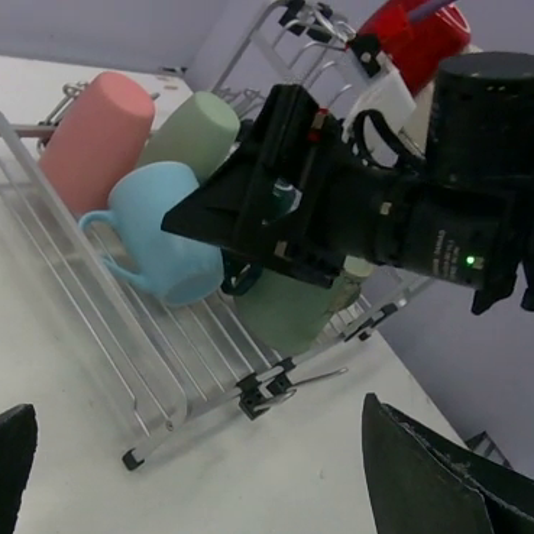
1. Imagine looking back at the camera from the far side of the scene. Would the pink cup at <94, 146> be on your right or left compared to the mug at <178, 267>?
right
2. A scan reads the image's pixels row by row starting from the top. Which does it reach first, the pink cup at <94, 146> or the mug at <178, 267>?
the pink cup
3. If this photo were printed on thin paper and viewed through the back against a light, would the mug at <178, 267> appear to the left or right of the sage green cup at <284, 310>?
right
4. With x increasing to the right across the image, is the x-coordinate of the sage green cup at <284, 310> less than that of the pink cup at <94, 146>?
no
